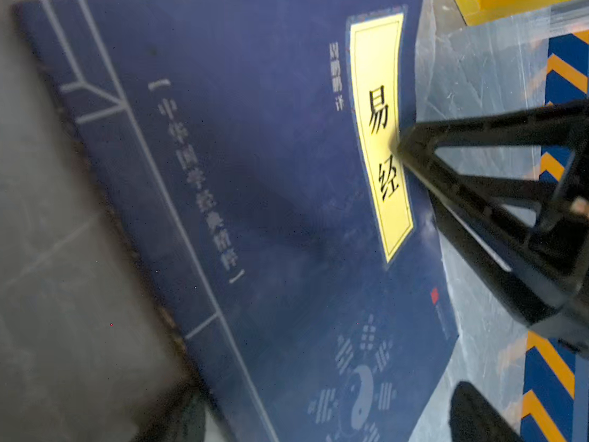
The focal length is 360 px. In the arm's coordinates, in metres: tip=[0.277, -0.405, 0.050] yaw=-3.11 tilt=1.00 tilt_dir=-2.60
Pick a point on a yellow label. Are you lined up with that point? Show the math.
Yellow label: at (374, 35)
Where the gripper would land if lowered vertically: (265, 379)
Offset right in the image ≈ 0.043 m
Offset up in the image ≈ 0.106 m
Image right, in the arm's axes = (cos(yaw), sin(yaw)) = (cos(-3.11), sin(-3.11)) = (-1.000, -0.032)
Image up, in the arm's axes = (-sin(yaw), cos(yaw)) = (0.032, -1.000)
Move = offset right · image right + offset up · image up = 0.043 · (-1.000, -0.032) + 0.106 · (0.032, -1.000) = (-0.040, -0.107) m
New position = tip + move = (0.277, -0.405) + (-0.040, -0.107) = (0.237, -0.512) m
Distance to move = √((-0.040)² + (-0.107)²) = 0.114 m
Lined up (within 0.02 m)? 0.114 ≥ 0.02, so no
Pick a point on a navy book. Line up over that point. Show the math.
Navy book: at (235, 90)
Where the gripper would land if lowered vertically: (265, 379)
Offset right in the image ≈ -0.015 m
Offset up in the image ≈ 0.076 m
Image right, in the arm's axes = (cos(yaw), sin(yaw)) = (cos(-3.11), sin(-3.11)) = (-1.000, -0.032)
Image up, in the arm's axes = (-sin(yaw), cos(yaw)) = (0.032, -1.000)
Move = offset right · image right + offset up · image up = -0.015 · (-1.000, -0.032) + 0.076 · (0.032, -1.000) = (0.017, -0.076) m
New position = tip + move = (0.277, -0.405) + (0.017, -0.076) = (0.294, -0.481) m
Distance to move = √(0.017² + (-0.076)²) = 0.078 m
Already lined up (within 0.02 m)? 0.078 ≥ 0.02, so no
